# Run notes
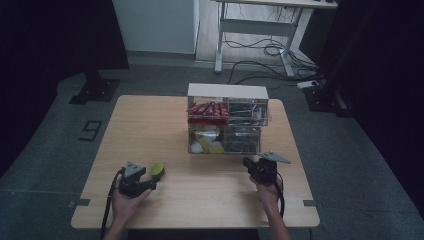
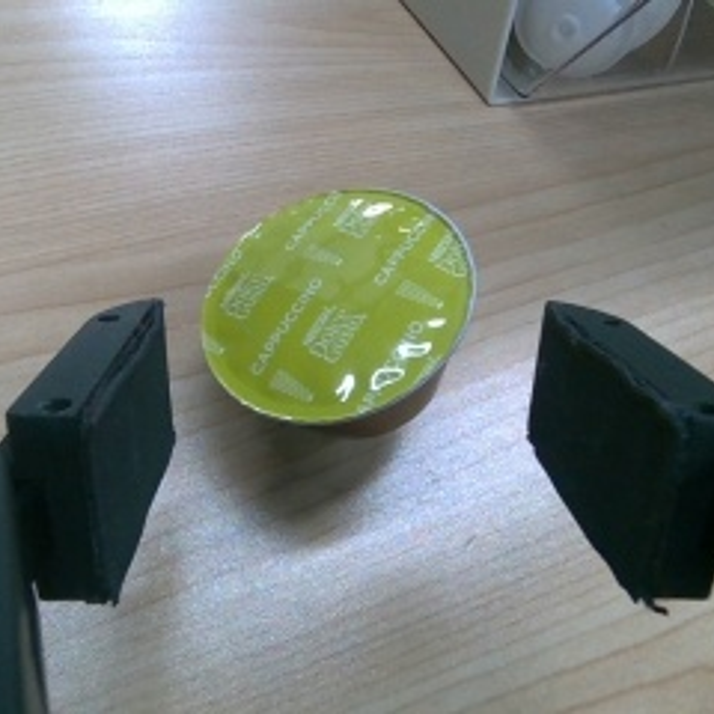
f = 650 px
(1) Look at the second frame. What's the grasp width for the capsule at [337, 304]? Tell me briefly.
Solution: To grasp the capsule at [337, 304], the gripper must open about 52 mm.
